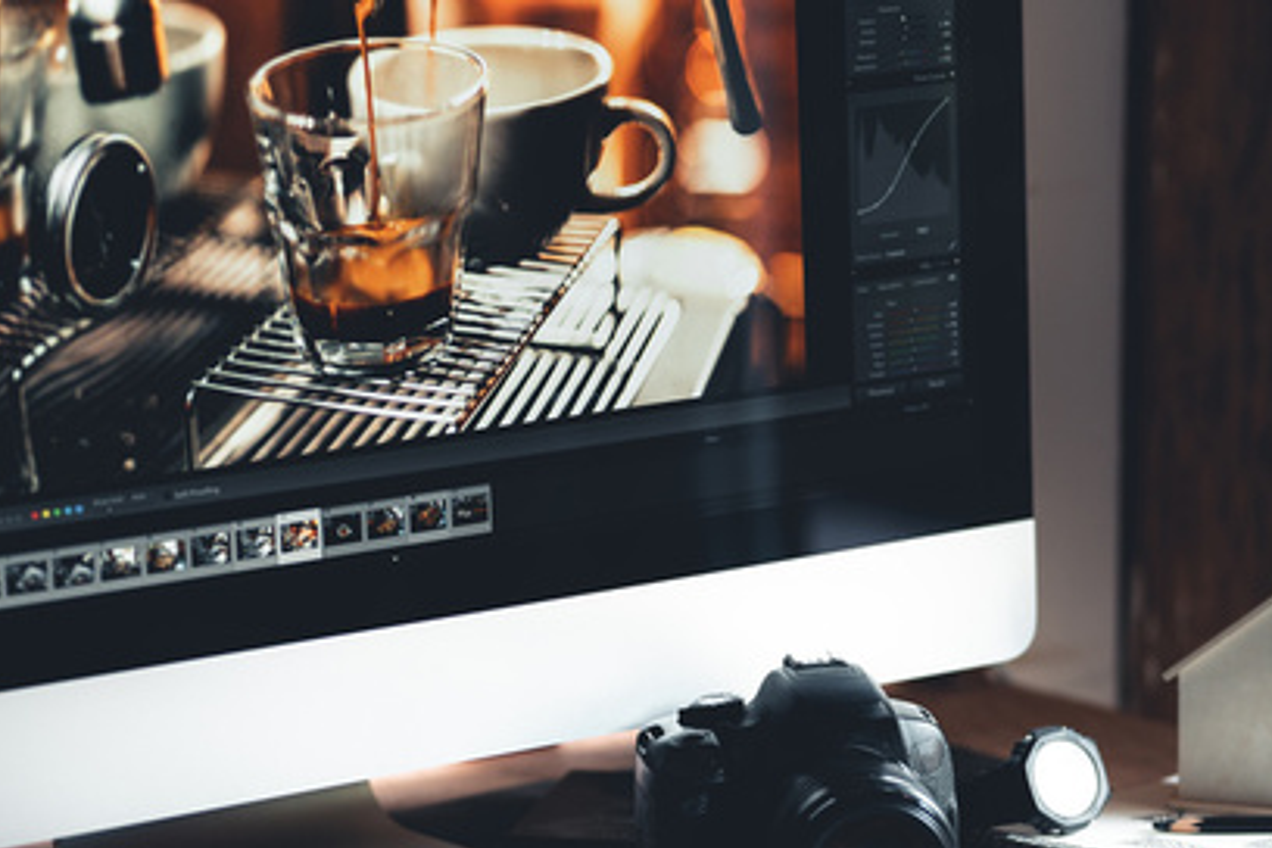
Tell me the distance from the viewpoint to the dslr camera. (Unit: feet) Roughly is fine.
4 feet
